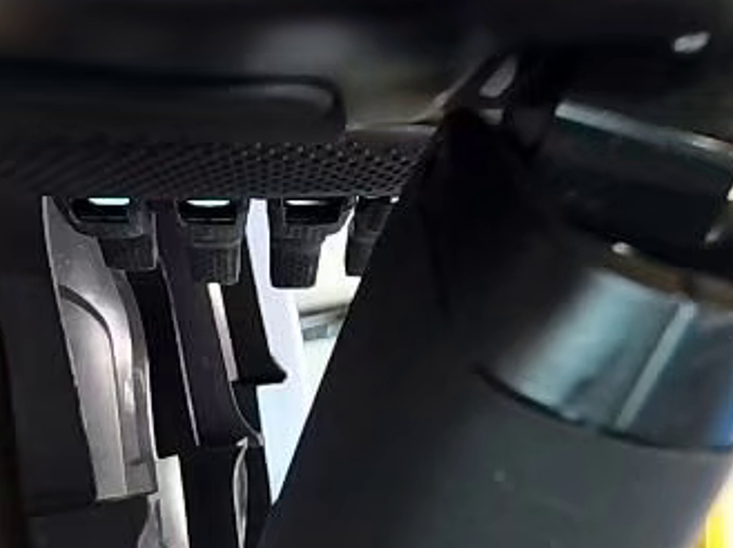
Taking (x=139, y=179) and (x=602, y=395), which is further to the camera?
(x=139, y=179)

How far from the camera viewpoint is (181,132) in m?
0.060

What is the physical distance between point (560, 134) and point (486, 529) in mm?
31

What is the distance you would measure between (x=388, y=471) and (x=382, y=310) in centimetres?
1.4

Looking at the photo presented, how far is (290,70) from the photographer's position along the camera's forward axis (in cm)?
5.3

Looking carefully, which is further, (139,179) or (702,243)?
(139,179)

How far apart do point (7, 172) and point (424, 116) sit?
55 mm

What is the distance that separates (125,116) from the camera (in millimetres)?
57

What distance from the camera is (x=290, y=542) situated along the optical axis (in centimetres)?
6.8

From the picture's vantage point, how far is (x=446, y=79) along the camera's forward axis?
55 mm

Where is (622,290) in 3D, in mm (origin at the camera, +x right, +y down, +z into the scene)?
(17, 1, 50)

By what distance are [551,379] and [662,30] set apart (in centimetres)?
2.5

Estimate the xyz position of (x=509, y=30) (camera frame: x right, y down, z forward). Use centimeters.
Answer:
(1.0, -1.7, 5.1)

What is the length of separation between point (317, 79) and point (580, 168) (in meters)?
0.021

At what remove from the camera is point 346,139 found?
8.1 centimetres

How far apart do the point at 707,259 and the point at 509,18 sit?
23 millimetres

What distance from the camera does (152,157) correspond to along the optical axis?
0.082m

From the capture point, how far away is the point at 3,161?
7.6 cm

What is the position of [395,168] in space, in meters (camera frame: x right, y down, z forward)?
(0.003, -0.014, 0.092)

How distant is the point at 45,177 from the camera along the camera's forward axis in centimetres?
8.5
